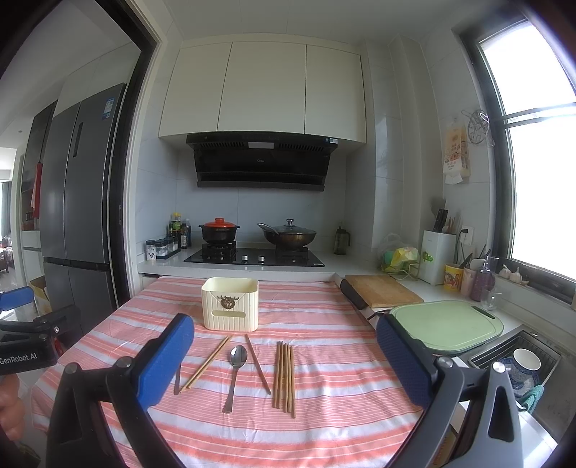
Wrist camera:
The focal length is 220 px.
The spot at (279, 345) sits 54.6 centimetres from the camera.
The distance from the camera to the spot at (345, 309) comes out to 77.8 centimetres.
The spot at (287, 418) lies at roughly 30.8 centimetres from the camera.
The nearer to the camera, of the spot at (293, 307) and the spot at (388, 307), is the spot at (388, 307).
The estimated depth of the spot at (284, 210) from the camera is 157.2 centimetres.
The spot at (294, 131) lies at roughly 112.4 centimetres from the camera.
